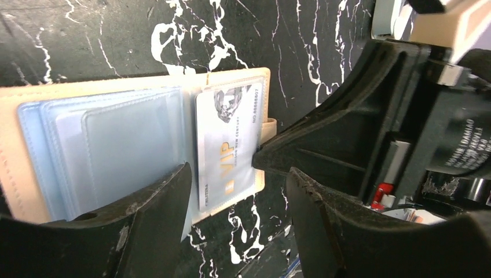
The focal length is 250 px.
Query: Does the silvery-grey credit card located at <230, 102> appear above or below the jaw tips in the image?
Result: above
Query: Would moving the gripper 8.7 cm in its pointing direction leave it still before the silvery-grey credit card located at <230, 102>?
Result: nope
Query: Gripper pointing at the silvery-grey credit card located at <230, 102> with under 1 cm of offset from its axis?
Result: nope
